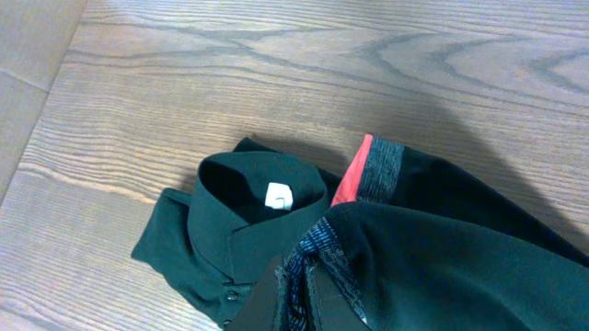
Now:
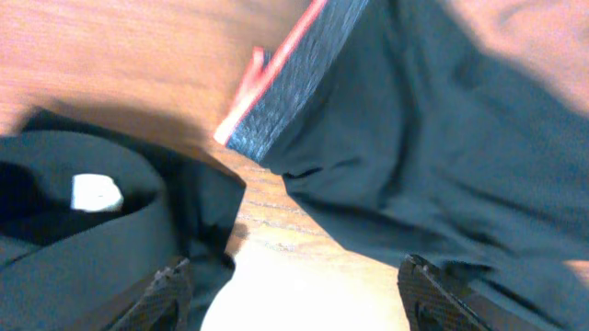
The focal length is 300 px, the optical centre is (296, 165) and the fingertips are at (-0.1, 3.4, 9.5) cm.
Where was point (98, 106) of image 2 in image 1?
[278, 139]
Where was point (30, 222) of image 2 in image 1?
[242, 209]
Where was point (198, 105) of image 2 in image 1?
[347, 141]
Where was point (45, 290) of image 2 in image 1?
[250, 253]
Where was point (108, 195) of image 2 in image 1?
[286, 198]
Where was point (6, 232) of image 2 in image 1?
[233, 212]
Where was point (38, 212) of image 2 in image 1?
[248, 204]
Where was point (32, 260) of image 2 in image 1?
[245, 232]
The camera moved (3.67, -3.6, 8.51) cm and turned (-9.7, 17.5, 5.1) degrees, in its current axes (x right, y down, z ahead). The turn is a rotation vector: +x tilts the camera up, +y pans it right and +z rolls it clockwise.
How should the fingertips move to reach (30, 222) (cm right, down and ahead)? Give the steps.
Same point in image 1: (242, 209)
Lens distortion: small
With the camera's turn undone = (242, 209) rotated by (9.7, -17.5, -5.1) degrees = (142, 169)
Shift in x = 142 - 30 = 112 px
Pixels from centre = 142 - 296 = -154 px
Depth = (focal length * move right - pixels from centre * move ahead) / shift = (300 * 3.67 - (-154) * 8.51) / 112 = (1101 - (-1310.54)) / 112 = 2411.54 / 112 = 21.5 cm
Right of the camera: about -19.3 cm
Down from the camera: about 4.1 cm
From the fingertips = (right, down, depth) - fingertips = (-19.3, 4.1, 21.5) - (-0.1, 3.4, 9.5) = (-19.2, 0.7, 12.0) cm
Between the fingers? no
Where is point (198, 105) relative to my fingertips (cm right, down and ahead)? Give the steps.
Same point in image 1: (347, 141)
Lens distortion: small
With the camera's turn undone = (347, 141) rotated by (9.7, -17.5, -5.1) degrees = (250, 88)
Shift in x = 250 - 198 = 52 px
Pixels from centre = 250 - 296 = -46 px
Depth = (focal length * move right - pixels from centre * move ahead) / shift = (300 * 3.67 - (-46) * 8.51) / 52 = (1101 - (-391.46)) / 52 = 1492.46 / 52 = 28.7 cm
Right of the camera = (x - centre x) * depth / focal length = (198 - 296) * 28.7 / 300 = -9.4 cm
Down from the camera = (y - centre y) * depth / focal length = (105 - 165) * 28.7 / 300 = -5.7 cm
From the fingertips = (right, down, depth) - fingertips = (-9.4, -5.7, 28.7) - (-0.1, 3.4, 9.5) = (-9.3, -9.1, 19.2) cm
Between the fingers? no
